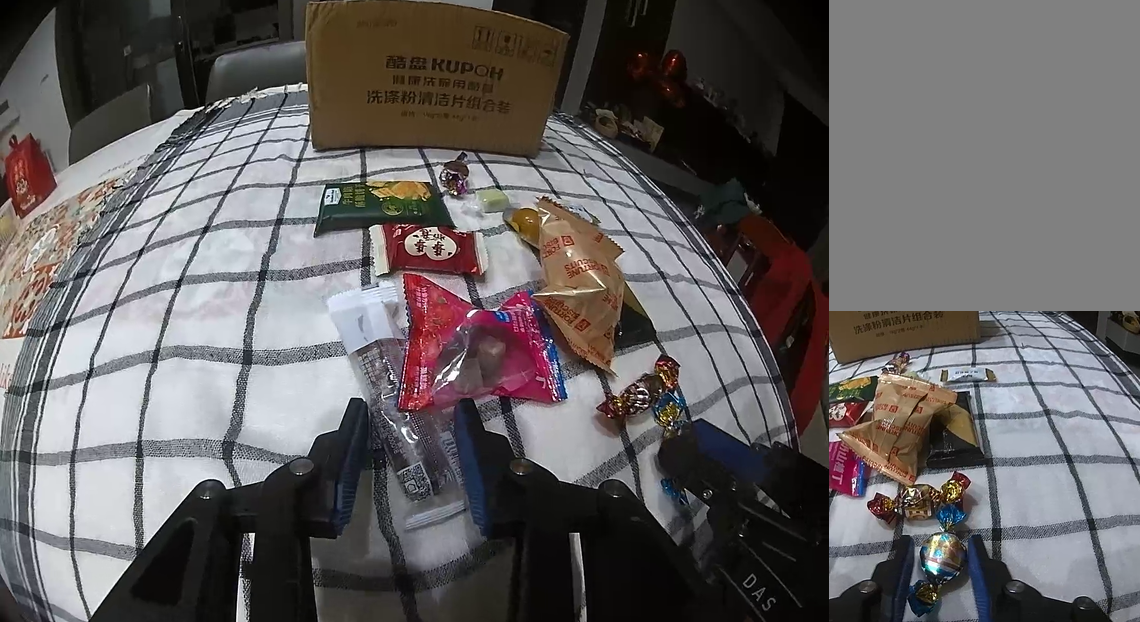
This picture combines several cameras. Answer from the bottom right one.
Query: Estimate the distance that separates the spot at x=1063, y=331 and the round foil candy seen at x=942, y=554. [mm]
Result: Around 418 mm.
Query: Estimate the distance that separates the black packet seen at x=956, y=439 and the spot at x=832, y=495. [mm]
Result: Around 105 mm.
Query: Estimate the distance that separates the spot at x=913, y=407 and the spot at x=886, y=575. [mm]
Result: Around 117 mm.
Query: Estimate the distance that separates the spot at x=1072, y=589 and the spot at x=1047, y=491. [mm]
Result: Around 65 mm.
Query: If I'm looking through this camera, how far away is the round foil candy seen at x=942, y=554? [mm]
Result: Around 110 mm.
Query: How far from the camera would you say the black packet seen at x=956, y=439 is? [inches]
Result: Around 6.8 in.
